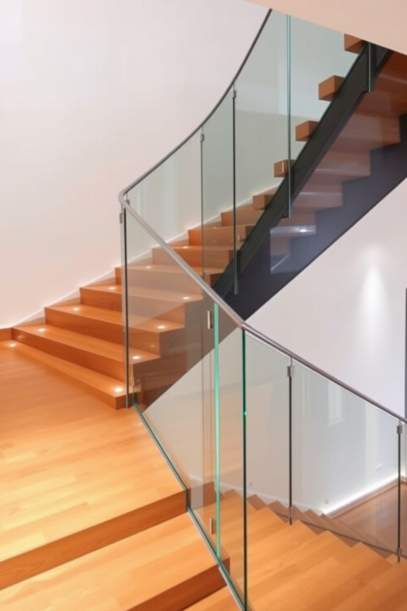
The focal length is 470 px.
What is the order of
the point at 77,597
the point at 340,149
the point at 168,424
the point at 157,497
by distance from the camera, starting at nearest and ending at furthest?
the point at 77,597
the point at 157,497
the point at 168,424
the point at 340,149

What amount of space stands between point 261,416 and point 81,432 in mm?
1047

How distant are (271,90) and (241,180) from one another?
65 cm

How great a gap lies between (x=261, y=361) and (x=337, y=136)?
159cm

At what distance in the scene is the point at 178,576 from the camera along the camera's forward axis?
6.03 ft

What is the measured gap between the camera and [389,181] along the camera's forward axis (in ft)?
11.2

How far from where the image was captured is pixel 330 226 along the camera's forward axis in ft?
11.4

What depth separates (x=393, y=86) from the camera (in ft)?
8.43

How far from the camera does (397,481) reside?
122 inches

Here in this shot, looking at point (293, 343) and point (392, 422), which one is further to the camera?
point (293, 343)

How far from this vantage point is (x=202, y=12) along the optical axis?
5.25 metres

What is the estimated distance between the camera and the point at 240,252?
338 centimetres

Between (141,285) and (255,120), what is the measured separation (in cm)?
151

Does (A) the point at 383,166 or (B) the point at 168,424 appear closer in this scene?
(B) the point at 168,424

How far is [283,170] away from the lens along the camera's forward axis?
3197 millimetres

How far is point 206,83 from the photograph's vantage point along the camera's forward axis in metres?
5.40

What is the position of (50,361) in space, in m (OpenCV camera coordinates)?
(-1.20, 0.44, 3.67)

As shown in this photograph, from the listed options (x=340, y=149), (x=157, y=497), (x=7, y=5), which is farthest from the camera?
(x=7, y=5)

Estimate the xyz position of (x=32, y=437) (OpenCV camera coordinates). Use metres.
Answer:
(-0.93, 0.72, 2.54)

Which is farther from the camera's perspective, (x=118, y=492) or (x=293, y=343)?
(x=293, y=343)

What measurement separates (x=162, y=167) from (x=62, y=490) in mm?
2694

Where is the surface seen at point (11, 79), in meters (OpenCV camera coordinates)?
(-1.74, -2.05, 4.24)

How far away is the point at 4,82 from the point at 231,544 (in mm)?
4210
